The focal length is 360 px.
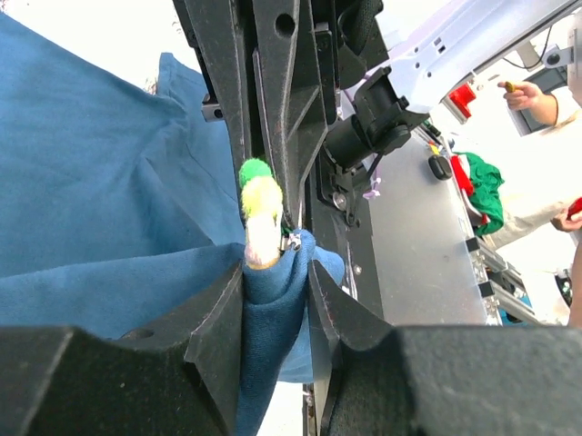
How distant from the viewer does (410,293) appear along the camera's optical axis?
21.27 inches

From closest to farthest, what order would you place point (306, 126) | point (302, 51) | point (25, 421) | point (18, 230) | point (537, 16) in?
1. point (25, 421)
2. point (302, 51)
3. point (306, 126)
4. point (18, 230)
5. point (537, 16)

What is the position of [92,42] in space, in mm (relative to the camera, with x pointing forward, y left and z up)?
(319, 183, 163)

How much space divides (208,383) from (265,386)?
0.206 feet

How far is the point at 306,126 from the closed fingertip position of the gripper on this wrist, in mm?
82

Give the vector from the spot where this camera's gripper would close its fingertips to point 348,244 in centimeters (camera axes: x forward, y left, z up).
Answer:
(32.6, -7.9, -1.1)

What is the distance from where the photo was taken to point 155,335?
0.234ft

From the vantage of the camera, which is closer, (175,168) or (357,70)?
(357,70)

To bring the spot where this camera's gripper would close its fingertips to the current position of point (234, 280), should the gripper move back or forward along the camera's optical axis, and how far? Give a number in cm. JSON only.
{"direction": "back", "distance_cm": 3.3}

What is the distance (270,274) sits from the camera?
122mm

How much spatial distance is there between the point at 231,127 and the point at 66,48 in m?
0.253

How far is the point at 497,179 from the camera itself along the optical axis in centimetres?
114.5

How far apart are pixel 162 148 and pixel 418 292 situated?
17.11 inches

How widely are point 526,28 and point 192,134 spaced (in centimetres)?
33.9

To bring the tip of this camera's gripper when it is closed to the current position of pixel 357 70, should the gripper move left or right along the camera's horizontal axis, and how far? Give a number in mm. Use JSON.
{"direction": "right", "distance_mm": 56}

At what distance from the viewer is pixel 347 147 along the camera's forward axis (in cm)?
49.4

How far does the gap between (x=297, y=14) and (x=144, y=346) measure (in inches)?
5.08

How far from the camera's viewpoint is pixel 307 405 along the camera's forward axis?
0.323 m

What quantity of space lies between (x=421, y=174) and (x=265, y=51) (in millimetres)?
728

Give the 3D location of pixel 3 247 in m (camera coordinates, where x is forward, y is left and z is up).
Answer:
(0.209, 0.173, -0.015)

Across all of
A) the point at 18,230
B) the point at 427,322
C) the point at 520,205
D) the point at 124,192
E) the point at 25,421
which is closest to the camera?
the point at 25,421

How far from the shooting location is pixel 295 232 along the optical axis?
14.1cm

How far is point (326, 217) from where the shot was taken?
1.525 feet

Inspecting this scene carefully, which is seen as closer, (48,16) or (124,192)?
(124,192)

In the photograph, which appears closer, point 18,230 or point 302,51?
point 302,51

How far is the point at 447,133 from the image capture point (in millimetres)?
1159

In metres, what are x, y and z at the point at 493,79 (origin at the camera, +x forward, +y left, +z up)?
(1.364, -0.771, 0.554)
